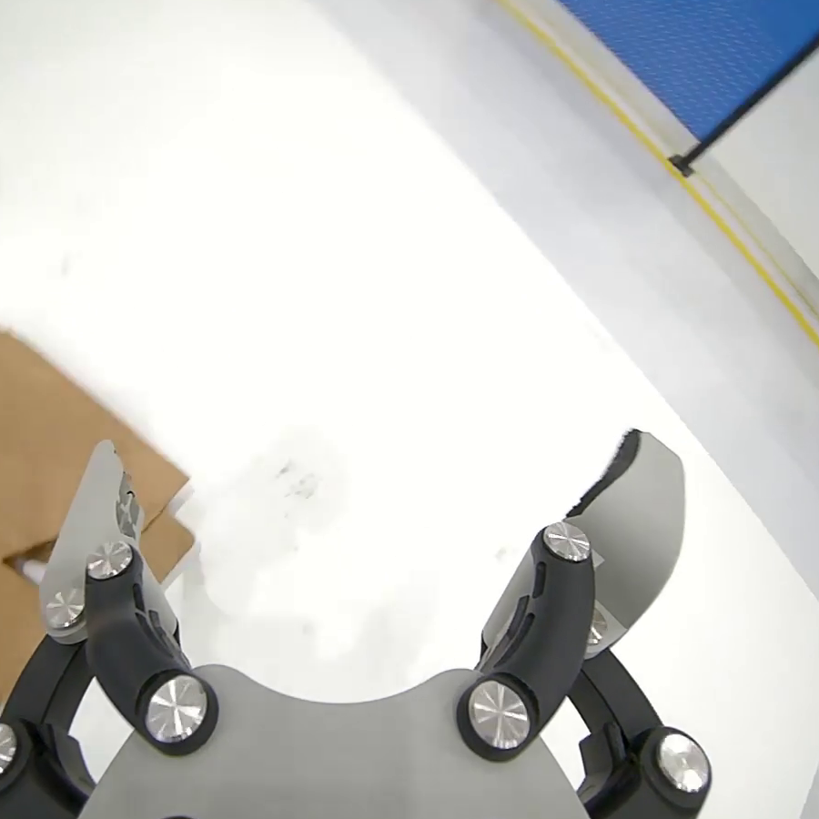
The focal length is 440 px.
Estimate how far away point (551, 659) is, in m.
0.064
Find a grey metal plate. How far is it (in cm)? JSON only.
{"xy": [322, 803], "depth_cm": 5.3}
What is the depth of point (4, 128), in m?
0.280
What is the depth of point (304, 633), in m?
0.228
